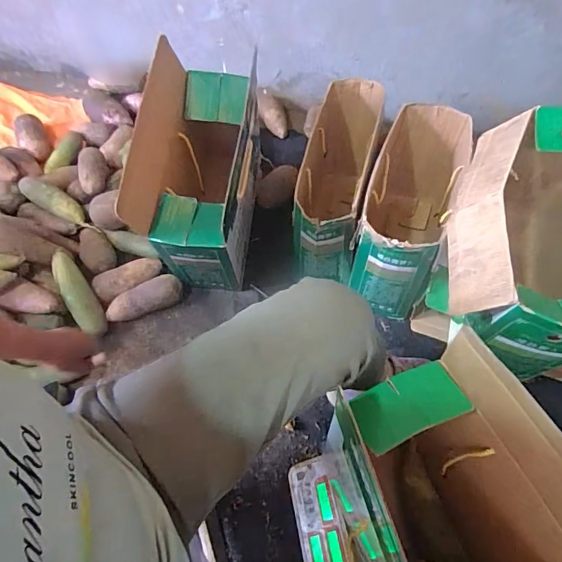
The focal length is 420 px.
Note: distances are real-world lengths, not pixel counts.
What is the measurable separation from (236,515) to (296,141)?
3.094ft

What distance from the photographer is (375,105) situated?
93.8cm

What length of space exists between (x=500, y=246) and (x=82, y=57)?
1.312 meters

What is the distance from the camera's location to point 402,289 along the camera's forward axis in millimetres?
799

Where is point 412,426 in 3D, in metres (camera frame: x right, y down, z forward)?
(0.137, 0.152, 0.424)

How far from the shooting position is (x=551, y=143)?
0.645m

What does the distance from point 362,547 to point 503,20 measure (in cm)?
110.9

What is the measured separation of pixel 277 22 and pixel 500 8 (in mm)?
515

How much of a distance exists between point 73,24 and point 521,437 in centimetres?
144.4

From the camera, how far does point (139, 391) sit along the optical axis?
43.5cm

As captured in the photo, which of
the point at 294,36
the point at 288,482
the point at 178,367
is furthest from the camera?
the point at 294,36

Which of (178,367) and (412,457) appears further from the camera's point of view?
(412,457)

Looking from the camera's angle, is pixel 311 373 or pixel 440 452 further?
pixel 440 452

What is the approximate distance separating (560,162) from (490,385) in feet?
1.631

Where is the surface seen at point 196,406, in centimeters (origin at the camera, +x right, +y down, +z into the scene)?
(-8.5, 12.8, 42.1)

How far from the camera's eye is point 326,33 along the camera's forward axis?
1.068 meters

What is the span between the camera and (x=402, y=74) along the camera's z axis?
1.105 m

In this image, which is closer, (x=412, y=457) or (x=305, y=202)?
(x=412, y=457)

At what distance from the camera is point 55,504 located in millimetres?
264

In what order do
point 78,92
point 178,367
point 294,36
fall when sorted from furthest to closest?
point 78,92 → point 294,36 → point 178,367

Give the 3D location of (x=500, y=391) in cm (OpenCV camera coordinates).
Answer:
(21.7, 10.9, 40.0)

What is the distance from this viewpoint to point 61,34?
4.074 feet

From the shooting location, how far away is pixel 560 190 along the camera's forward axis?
2.457ft
